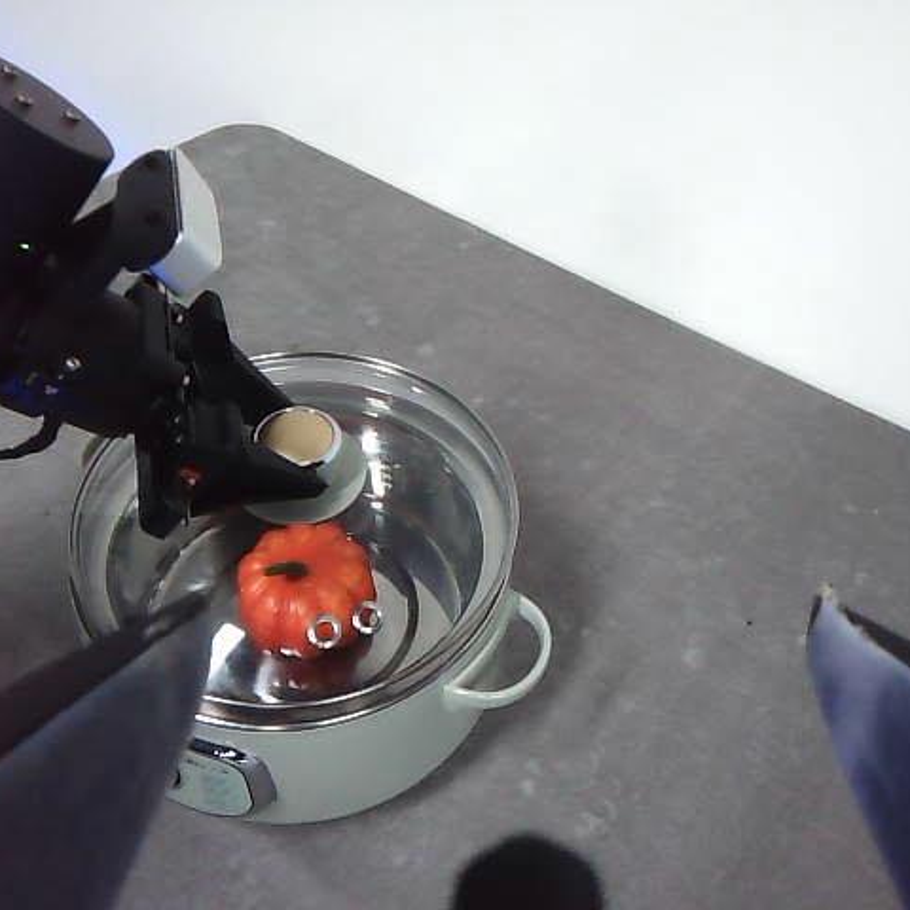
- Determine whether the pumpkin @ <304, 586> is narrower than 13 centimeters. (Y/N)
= Y.
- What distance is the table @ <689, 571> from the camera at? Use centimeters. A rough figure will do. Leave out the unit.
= 66
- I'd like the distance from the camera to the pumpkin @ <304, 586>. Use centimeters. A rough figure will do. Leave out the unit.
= 48
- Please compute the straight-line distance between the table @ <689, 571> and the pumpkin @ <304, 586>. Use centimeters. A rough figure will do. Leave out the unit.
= 31
